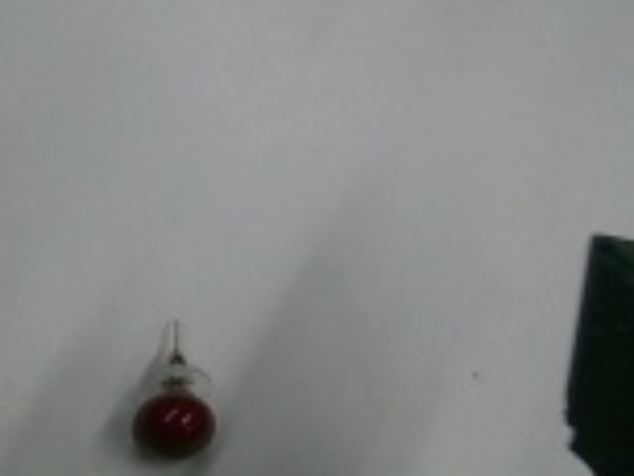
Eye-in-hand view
Question: Depth of the spot at column 80, row 200 from the viewer? Use centimetres. No need to be exact. Number only.
Answer: 14

Question: What's the camera depth reading for the short metal stem at pixel column 176, row 353? Use centimetres. No need to be exact. Number only.
Answer: 14

Question: What distance is the spot at column 619, row 457 from the camera at? Use centimetres. No need to be exact. Number only.
Answer: 10

Question: If I'm looking through this camera, how far away is the spot at column 122, row 151? Use centimetres. No need to be exact. Number only.
Answer: 15

Question: How far is it from the spot at column 420, row 171 over to the short metal stem at pixel column 176, row 353? Use centimetres. No need to be exact. Number only.
Answer: 6

